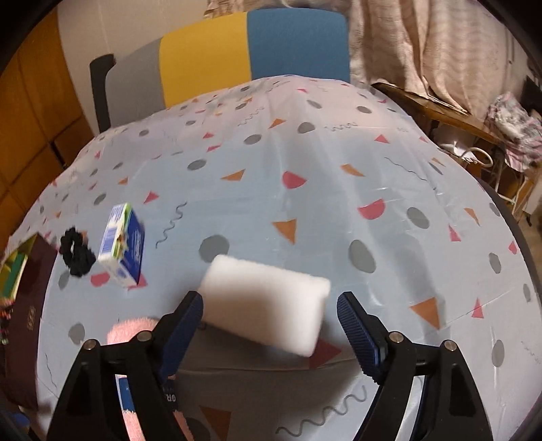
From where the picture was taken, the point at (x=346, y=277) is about 0.16 metres away.
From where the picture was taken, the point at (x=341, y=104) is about 0.33 metres away.
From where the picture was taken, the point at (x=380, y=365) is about 0.06 metres away.
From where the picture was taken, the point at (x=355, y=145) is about 0.27 metres away.
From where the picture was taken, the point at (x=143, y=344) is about 0.06 metres away.
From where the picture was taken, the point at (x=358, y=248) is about 0.17 metres away.
